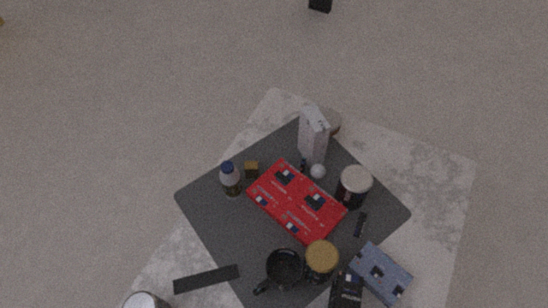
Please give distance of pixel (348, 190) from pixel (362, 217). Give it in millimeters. 107
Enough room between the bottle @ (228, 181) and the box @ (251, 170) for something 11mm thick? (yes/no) yes
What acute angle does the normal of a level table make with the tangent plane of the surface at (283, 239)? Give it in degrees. 90
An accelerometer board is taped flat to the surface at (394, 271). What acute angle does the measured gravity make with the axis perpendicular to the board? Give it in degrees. 0
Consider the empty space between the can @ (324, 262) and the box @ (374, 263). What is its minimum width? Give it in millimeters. 31
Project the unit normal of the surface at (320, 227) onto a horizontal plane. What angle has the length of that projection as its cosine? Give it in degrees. 90
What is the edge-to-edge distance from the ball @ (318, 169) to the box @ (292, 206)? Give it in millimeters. 18
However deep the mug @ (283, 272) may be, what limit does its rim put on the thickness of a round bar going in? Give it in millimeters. 74
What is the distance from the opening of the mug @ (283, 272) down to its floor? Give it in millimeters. 83
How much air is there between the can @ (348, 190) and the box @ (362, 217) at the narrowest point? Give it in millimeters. 9
